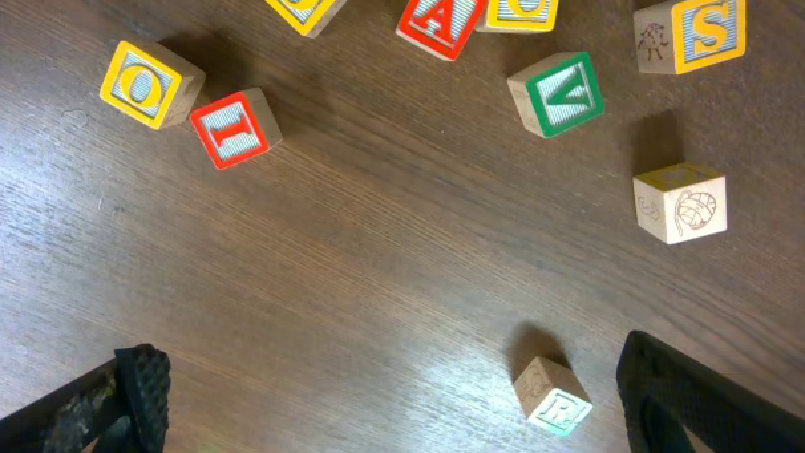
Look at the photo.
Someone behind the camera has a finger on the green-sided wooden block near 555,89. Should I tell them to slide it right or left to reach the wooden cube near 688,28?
right
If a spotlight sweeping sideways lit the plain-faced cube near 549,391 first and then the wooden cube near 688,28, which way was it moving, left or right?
right
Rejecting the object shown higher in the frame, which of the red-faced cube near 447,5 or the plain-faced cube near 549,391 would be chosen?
the plain-faced cube
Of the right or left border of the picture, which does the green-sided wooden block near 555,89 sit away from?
left
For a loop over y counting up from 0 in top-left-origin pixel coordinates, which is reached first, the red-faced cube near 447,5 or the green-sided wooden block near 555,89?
the red-faced cube
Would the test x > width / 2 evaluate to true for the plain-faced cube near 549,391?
yes
